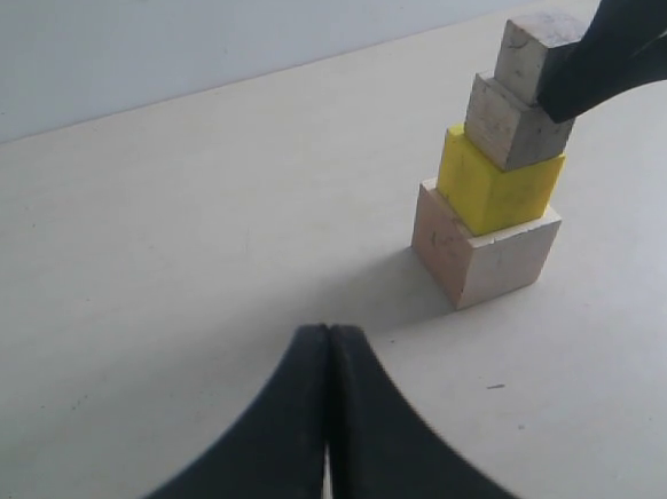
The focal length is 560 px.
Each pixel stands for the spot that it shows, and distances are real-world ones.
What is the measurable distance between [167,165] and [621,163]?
0.478 metres

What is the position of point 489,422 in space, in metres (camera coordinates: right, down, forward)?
(0.111, 0.122, 0.411)

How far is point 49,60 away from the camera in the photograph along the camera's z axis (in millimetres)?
585

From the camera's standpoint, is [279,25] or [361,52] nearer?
[279,25]

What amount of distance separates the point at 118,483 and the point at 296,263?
0.216 m

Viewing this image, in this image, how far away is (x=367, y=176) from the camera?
0.584 m

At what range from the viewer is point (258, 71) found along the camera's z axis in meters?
0.707

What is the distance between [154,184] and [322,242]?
191 mm

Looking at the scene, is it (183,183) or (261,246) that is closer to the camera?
(261,246)

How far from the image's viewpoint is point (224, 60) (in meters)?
0.674

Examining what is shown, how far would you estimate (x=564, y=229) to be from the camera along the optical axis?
534 mm

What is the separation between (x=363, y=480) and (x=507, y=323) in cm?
42.3

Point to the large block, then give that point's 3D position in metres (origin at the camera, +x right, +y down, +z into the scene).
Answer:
[486,253], at (0.114, 0.003, 0.425)

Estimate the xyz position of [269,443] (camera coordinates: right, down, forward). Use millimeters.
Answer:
(-8, 25, 75)

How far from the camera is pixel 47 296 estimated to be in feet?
1.592

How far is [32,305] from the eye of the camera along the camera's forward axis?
0.479 m

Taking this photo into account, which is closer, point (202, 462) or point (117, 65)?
point (202, 462)

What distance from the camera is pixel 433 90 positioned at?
2.247ft
